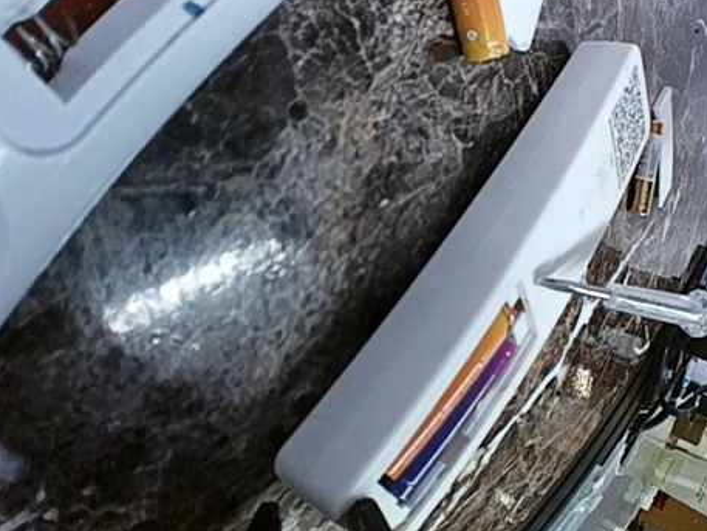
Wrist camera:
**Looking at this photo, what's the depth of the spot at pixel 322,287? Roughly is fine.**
It's roughly 97 mm from the lens.

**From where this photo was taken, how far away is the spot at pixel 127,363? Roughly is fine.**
Estimated at 73 mm.

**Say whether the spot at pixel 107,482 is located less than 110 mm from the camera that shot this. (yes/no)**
yes

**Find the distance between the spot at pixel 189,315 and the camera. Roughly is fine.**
The camera is 79 mm from the spot at pixel 189,315.

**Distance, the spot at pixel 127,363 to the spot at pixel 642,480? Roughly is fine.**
About 765 mm.

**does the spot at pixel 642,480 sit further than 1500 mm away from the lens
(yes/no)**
no

